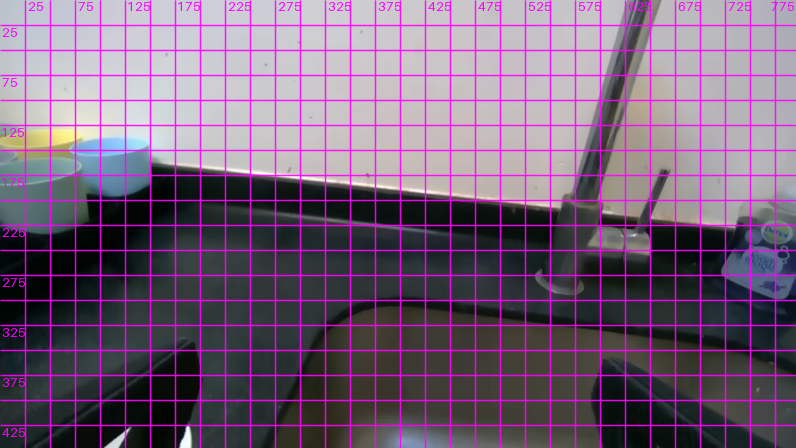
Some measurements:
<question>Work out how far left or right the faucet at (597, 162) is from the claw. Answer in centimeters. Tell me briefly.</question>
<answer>The lateral offset of the faucet at (597, 162) from the gripper fingertips is 17.1cm right.</answer>
